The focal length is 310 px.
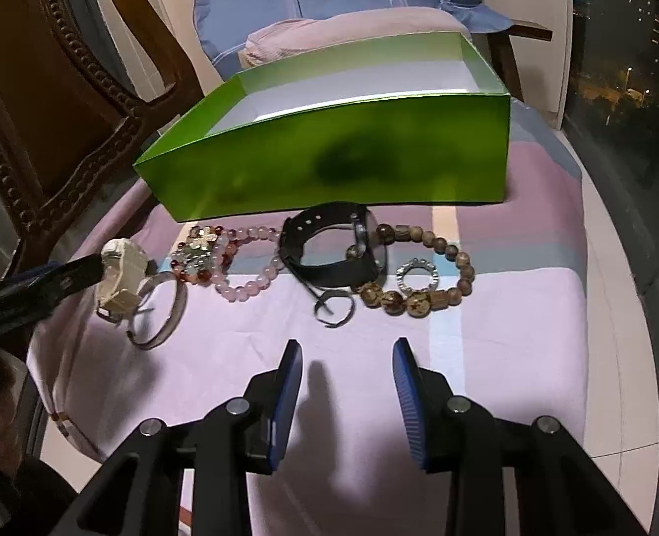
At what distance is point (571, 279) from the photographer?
12.2 cm

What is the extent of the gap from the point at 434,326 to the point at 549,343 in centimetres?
5.7

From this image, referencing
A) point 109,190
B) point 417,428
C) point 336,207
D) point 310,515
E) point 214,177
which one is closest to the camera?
point 417,428

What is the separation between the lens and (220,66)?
0.799 m

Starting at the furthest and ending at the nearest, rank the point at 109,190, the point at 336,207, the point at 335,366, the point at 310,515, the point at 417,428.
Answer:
the point at 109,190 > the point at 336,207 > the point at 335,366 > the point at 310,515 > the point at 417,428

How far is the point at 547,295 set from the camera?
12.2 centimetres

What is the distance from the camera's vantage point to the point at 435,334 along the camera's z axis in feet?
0.434

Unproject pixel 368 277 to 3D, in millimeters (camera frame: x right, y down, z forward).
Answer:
(19, 5, 151)

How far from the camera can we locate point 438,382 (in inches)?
3.42

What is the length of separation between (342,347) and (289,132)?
0.395 ft

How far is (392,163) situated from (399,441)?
143 millimetres

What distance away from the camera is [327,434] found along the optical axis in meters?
0.119

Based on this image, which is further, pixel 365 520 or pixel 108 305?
pixel 108 305

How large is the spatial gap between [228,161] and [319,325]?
12.3 cm

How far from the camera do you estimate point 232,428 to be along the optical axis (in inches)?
2.67

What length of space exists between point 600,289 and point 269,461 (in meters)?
0.774

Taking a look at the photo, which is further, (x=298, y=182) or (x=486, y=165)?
(x=298, y=182)

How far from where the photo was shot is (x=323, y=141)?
16.3 centimetres

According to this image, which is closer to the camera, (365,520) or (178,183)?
(365,520)

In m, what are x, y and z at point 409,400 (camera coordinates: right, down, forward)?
(0.024, 0.041, 0.085)

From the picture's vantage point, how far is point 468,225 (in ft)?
0.538

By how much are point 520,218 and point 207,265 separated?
204mm

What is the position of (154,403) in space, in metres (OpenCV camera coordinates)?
(-0.107, 0.080, 0.149)
